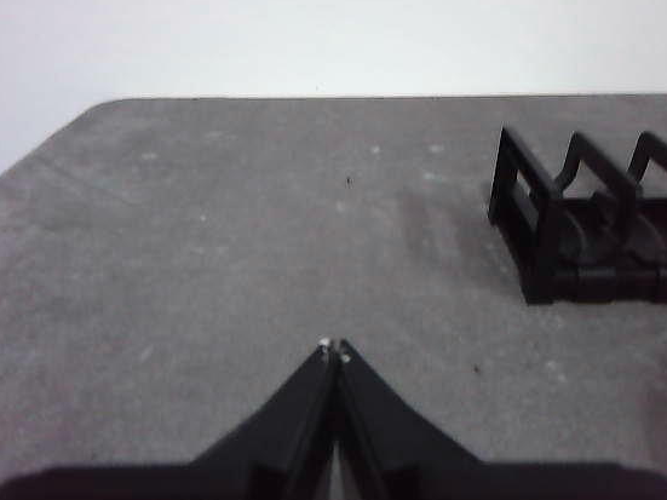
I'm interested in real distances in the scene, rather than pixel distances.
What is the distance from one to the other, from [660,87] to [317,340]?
0.693 meters

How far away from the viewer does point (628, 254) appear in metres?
0.375

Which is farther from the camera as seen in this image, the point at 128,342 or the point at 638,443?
the point at 128,342

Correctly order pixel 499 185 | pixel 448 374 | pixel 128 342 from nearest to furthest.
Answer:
pixel 448 374 → pixel 128 342 → pixel 499 185

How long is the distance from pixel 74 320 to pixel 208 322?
84 millimetres

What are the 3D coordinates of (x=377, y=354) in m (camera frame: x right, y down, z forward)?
(0.025, 0.060, 0.318)

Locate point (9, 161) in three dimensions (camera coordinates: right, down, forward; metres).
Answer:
(-0.460, -0.126, 0.785)

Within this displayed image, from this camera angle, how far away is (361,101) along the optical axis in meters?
0.749

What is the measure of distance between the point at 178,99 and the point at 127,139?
6.24 inches

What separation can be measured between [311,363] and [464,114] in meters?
0.631

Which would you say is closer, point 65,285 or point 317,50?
point 65,285

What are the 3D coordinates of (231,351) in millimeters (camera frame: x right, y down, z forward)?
(-59, 59, 320)

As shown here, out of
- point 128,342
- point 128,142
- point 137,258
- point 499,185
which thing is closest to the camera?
point 128,342

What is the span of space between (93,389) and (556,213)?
279 millimetres

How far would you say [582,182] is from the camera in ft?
1.694

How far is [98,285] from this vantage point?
378 mm

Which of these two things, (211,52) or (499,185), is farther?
(211,52)

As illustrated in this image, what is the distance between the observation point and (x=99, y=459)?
25.8 cm

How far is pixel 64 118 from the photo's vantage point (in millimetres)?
770

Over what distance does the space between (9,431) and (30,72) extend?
618 millimetres

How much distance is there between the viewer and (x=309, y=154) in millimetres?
583

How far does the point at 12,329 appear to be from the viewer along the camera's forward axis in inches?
13.34

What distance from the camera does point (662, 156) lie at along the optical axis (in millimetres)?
388
